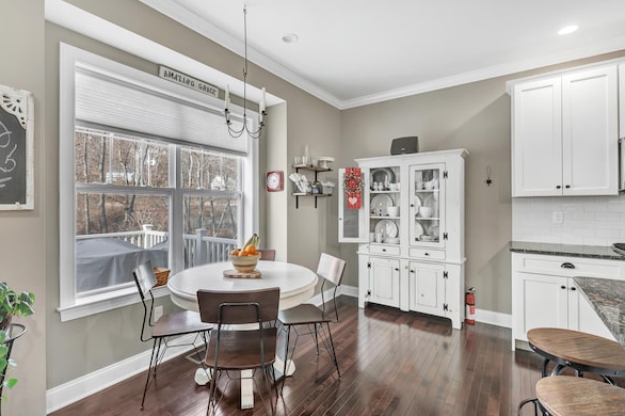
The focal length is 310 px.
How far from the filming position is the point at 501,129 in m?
3.68

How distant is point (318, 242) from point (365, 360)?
186cm

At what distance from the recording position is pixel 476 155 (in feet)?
12.6

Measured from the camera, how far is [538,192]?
317 cm

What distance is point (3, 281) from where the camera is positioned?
157 cm

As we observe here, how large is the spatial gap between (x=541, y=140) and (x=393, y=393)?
2.74 m

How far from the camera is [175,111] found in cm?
288

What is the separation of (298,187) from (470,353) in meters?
2.46

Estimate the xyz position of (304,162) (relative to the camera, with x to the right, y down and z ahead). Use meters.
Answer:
(-0.11, -0.56, 3.85)

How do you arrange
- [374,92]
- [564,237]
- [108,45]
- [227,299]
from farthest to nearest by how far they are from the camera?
[374,92] → [564,237] → [108,45] → [227,299]

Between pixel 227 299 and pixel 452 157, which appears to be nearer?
pixel 227 299

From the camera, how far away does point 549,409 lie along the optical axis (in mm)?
1074

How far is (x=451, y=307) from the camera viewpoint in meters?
3.57

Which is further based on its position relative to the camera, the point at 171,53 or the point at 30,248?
the point at 171,53

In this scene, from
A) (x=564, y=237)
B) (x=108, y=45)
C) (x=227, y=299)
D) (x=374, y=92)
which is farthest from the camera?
(x=374, y=92)

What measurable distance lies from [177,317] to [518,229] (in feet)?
11.8

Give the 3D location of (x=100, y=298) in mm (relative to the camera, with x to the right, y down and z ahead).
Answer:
(-1613, 686, 2302)

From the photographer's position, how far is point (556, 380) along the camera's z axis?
123 centimetres

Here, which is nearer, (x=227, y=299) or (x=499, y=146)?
(x=227, y=299)

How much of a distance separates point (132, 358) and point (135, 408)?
20.1 inches

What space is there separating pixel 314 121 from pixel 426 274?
2.44 m

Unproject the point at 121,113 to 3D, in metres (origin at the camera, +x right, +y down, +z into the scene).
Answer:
(-1.54, -0.76, 2.46)

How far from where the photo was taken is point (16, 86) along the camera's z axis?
64.6 inches
